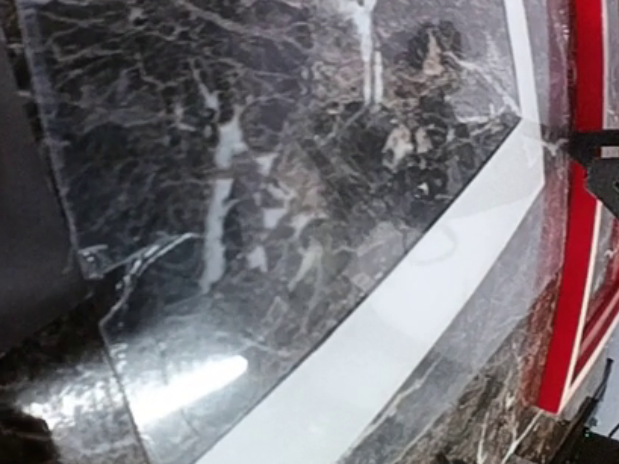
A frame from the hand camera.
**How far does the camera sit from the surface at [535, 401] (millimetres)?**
about 363 millimetres

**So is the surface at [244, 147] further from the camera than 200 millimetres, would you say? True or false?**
false

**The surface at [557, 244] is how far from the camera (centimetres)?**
about 31.8 centimetres

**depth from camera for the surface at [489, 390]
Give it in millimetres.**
about 270 millimetres

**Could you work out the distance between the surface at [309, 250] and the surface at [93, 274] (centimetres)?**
about 6.1 centimetres

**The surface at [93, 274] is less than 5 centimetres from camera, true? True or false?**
false

